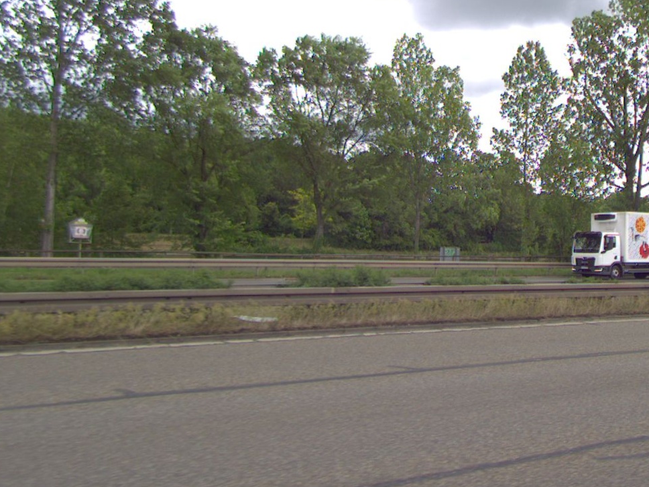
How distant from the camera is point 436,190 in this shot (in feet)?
136

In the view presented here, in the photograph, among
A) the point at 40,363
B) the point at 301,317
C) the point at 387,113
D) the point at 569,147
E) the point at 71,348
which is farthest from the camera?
the point at 569,147

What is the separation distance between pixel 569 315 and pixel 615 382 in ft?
22.2

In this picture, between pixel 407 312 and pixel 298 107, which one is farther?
pixel 298 107

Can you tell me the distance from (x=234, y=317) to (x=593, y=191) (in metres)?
39.3

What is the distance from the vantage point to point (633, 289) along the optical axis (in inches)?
584

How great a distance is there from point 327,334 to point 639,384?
5.15 metres

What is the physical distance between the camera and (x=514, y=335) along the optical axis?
33.1 feet

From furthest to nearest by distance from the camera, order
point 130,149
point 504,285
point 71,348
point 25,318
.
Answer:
point 130,149
point 504,285
point 25,318
point 71,348

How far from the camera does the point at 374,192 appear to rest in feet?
137

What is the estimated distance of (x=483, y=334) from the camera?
1032 centimetres

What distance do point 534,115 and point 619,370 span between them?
124 ft

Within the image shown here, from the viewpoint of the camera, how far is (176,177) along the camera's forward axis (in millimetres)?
36154

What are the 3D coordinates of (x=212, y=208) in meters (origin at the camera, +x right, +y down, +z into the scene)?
(-5.48, -1.67, 35.17)

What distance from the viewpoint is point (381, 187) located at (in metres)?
37.9

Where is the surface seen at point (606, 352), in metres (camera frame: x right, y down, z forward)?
(3.86, 1.45, 8.57)

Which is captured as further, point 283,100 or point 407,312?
point 283,100

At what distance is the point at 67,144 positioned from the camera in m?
32.8

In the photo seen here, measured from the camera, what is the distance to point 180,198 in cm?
3500

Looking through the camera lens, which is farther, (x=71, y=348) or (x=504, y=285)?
(x=504, y=285)

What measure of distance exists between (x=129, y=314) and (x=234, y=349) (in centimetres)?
258

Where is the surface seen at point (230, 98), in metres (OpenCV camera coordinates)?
(-4.67, -7.15, 35.46)

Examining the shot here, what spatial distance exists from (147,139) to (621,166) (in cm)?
3440
